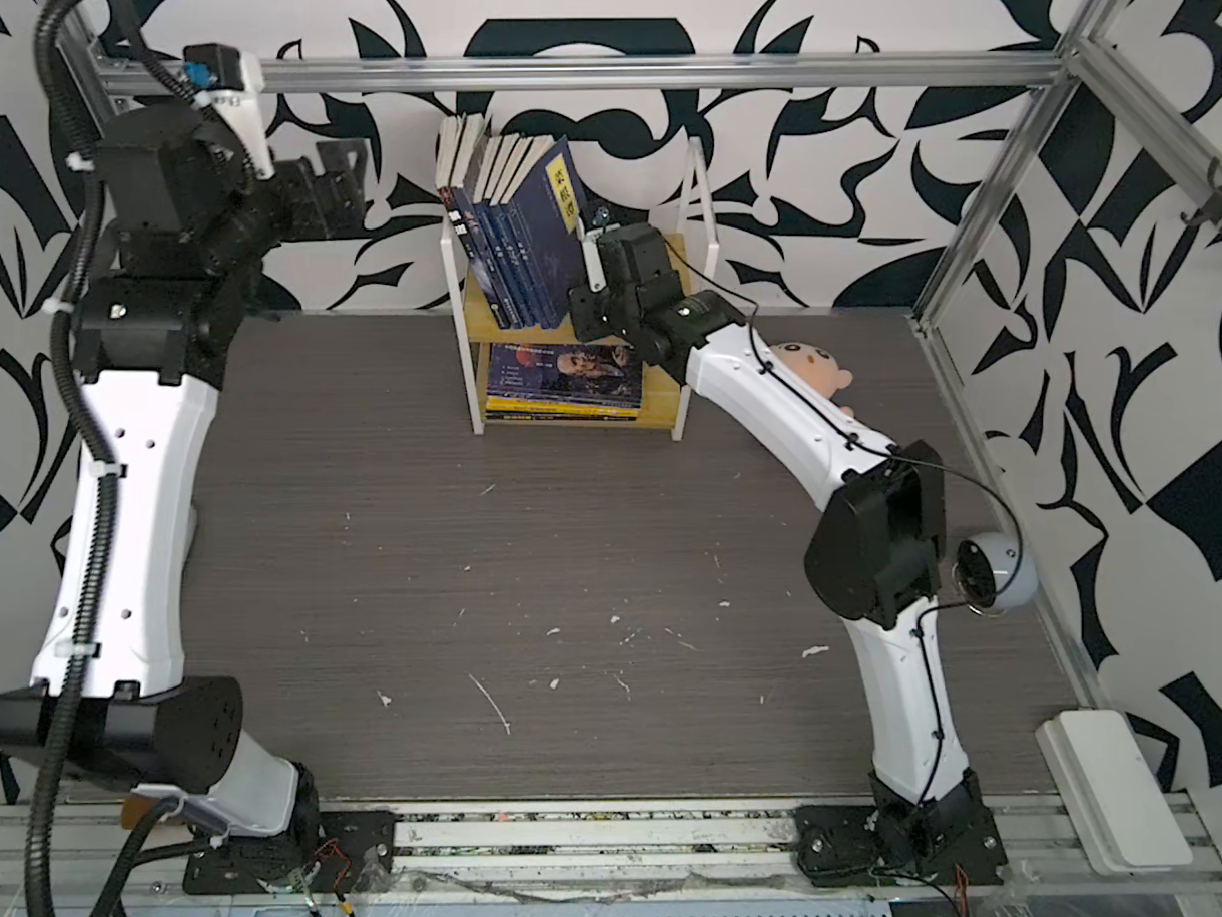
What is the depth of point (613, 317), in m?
0.762
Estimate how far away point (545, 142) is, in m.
0.881
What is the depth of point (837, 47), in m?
0.959
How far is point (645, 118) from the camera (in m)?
1.034
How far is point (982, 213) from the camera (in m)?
1.113
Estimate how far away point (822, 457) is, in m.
0.580
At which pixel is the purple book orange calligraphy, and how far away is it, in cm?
(461, 203), 80.4 cm
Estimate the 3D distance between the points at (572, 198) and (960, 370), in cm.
73.9
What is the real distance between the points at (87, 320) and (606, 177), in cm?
78.7
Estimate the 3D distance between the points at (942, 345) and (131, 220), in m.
1.228
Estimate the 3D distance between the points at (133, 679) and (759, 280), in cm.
107.8
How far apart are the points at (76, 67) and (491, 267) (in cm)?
58.1
